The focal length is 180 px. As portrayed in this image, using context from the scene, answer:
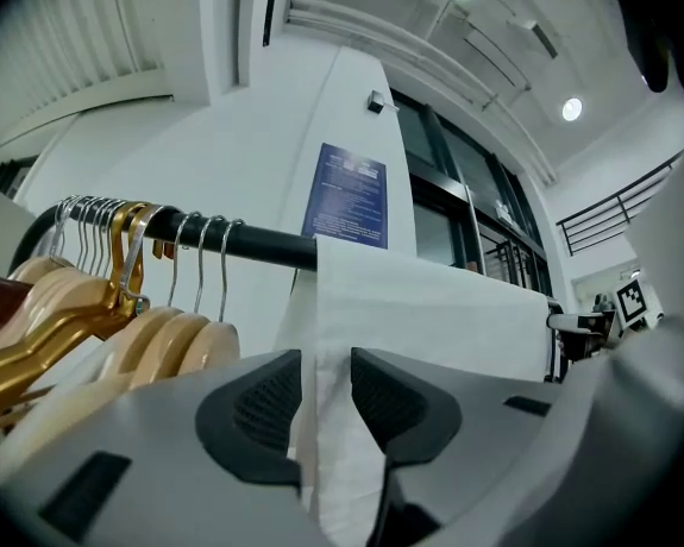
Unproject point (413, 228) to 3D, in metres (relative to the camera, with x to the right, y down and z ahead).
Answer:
(0.291, -0.177, 0.701)

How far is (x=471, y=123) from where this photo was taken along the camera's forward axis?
212.7cm

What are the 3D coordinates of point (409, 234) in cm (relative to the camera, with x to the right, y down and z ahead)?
(26.7, -14.9, 68.3)

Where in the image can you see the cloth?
(422, 319)

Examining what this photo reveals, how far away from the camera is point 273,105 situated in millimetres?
642

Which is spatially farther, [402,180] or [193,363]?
[402,180]

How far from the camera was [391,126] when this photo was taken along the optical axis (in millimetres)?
879

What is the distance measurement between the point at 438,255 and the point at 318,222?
1.168m

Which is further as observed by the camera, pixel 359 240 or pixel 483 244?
pixel 483 244

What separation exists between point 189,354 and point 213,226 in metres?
0.086

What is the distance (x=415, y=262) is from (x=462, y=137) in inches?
153.11

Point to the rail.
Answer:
(257, 245)

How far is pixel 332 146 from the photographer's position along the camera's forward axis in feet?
2.174

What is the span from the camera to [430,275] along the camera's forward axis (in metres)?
0.143

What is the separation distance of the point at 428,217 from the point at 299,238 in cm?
159.0

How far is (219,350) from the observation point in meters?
0.089

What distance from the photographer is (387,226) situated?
64.6 cm

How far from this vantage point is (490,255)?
157.9 centimetres

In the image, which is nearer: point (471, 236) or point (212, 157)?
point (212, 157)
